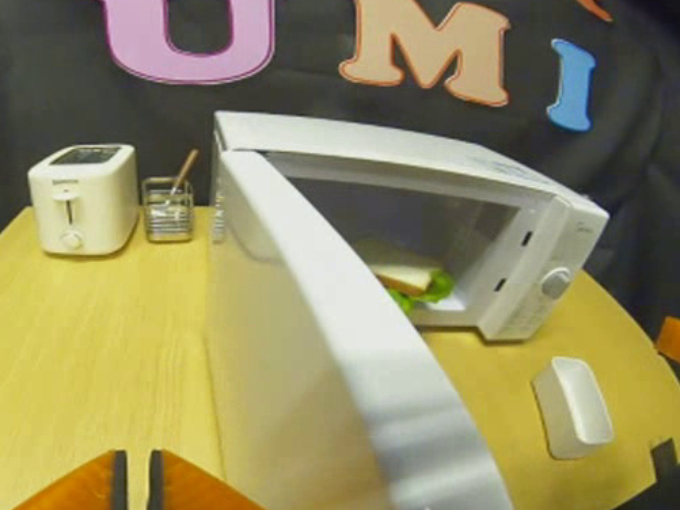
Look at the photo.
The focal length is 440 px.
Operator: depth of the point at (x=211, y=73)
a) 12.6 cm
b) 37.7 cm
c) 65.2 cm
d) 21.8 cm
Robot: c
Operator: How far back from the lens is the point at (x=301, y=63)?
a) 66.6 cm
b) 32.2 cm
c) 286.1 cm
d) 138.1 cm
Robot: a
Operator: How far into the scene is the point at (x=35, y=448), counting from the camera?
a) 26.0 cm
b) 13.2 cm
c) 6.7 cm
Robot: a
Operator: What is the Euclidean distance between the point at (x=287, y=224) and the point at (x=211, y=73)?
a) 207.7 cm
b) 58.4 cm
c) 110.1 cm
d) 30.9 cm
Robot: b
